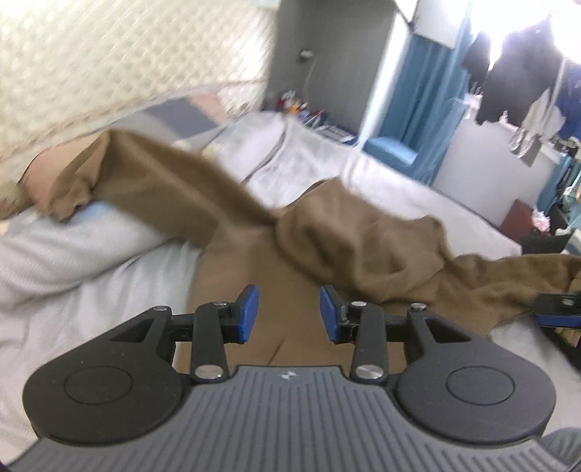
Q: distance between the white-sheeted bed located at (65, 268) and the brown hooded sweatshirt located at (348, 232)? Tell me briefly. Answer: Close to 47.6 centimetres.
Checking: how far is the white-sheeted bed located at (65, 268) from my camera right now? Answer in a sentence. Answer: I'd say 30.8 centimetres.
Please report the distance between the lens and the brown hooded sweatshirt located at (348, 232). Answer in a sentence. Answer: The camera is 46.8 centimetres from the brown hooded sweatshirt located at (348, 232).
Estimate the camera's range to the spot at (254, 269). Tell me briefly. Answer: Maybe 45.7 centimetres.
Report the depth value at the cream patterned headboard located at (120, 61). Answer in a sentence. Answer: It's about 52.4 centimetres away.
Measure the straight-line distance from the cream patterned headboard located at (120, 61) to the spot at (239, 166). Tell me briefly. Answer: Estimated: 46.9 centimetres.
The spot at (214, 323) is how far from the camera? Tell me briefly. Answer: Roughly 8.6 centimetres from the viewpoint.
